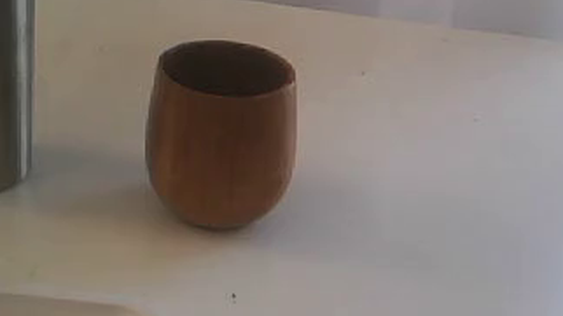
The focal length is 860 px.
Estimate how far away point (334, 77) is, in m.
0.62
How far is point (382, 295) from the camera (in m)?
0.41
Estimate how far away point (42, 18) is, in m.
0.67
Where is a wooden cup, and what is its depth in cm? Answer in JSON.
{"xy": [221, 128], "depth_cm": 39.4}
